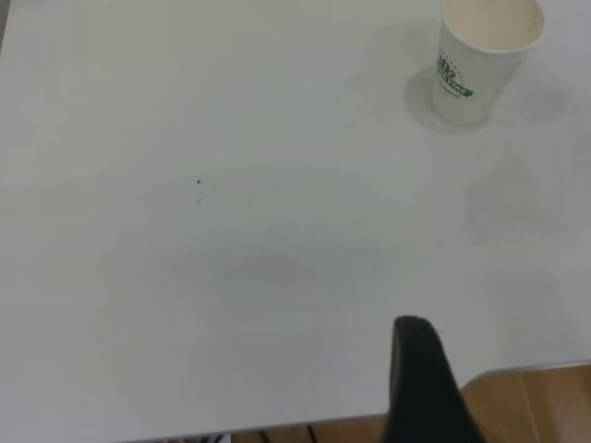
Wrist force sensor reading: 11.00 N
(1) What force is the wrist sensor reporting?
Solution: The wrist sensor is reporting 11.00 N.
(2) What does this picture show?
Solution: It shows a pale tabletop with a white paper cup near the top right, a brown wooden surface below the table's edge, and a dark, blurry gripper finger at the bottom.
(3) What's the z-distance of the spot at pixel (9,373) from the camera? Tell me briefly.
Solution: 46.8 cm from the camera.
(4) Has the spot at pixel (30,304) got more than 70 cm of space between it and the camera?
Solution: No.
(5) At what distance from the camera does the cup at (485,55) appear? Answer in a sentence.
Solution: It's 45.7 cm away.
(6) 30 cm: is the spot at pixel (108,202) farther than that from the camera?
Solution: Yes.
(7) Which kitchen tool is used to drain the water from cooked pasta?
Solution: A colander
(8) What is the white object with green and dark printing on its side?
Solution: It is a paper cup.
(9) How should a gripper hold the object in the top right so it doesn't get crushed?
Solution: Gently, around its sides
